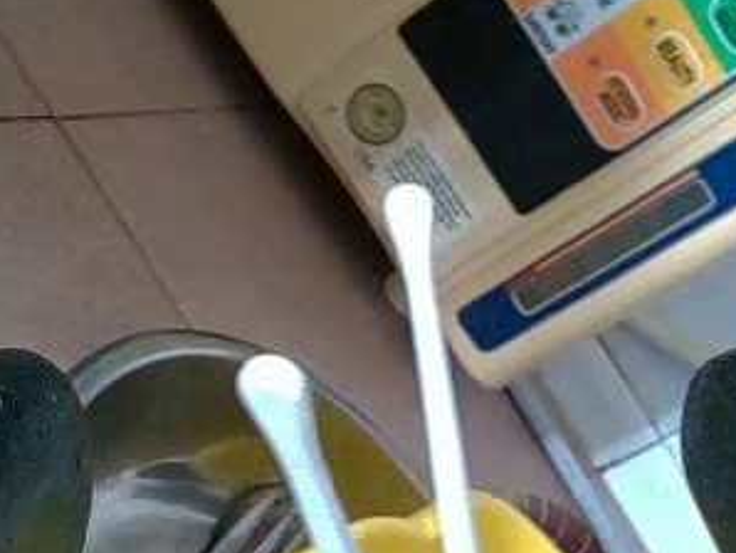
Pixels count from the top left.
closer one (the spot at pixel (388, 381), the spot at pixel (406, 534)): spot at pixel (406, 534)
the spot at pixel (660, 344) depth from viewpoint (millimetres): 488
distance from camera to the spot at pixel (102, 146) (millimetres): 263
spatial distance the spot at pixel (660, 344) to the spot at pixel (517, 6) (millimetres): 235
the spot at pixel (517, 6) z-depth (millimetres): 308
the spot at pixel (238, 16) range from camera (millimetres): 327
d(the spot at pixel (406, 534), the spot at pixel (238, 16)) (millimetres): 210
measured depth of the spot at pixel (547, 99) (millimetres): 312
